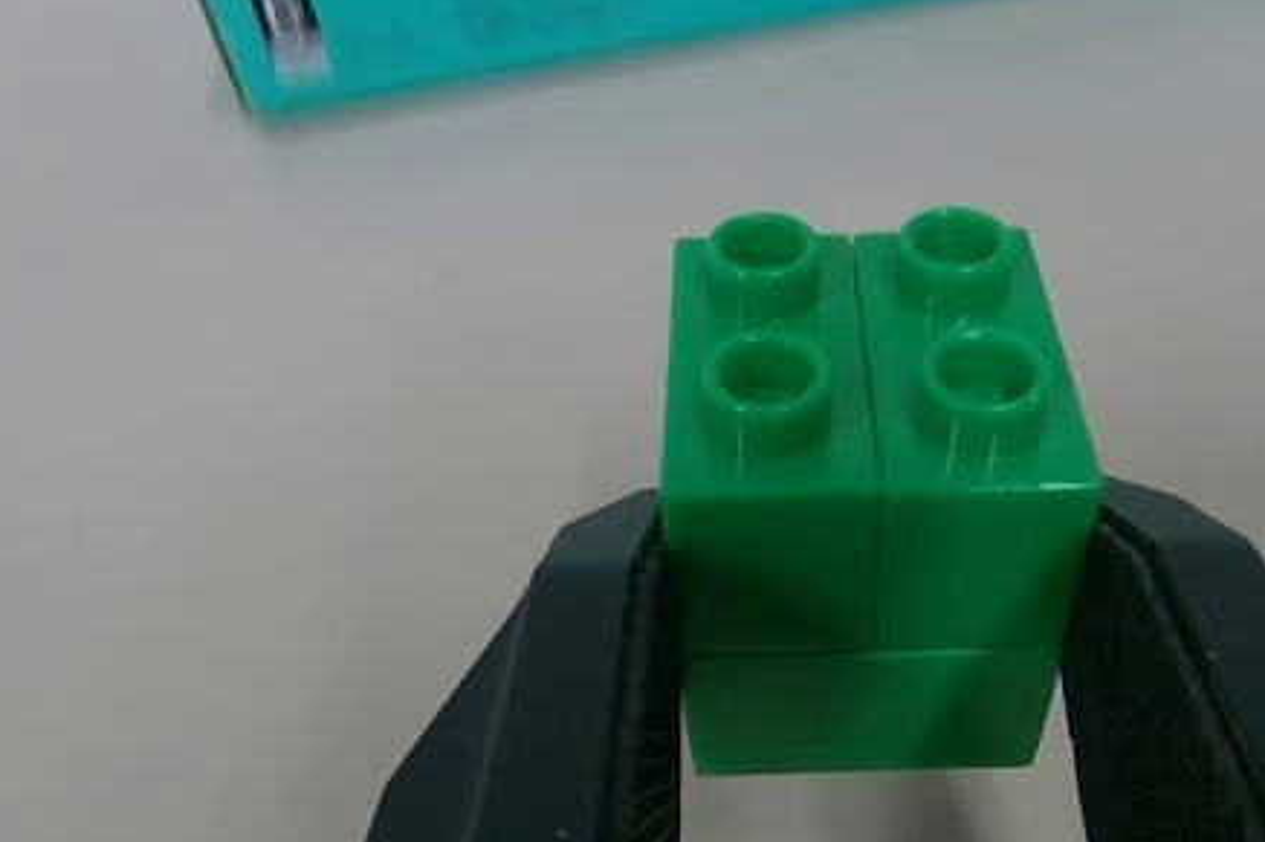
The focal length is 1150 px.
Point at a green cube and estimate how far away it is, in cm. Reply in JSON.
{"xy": [887, 490], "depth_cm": 8.2}
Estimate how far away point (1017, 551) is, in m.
0.086
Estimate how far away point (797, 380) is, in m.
0.087
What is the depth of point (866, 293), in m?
0.098
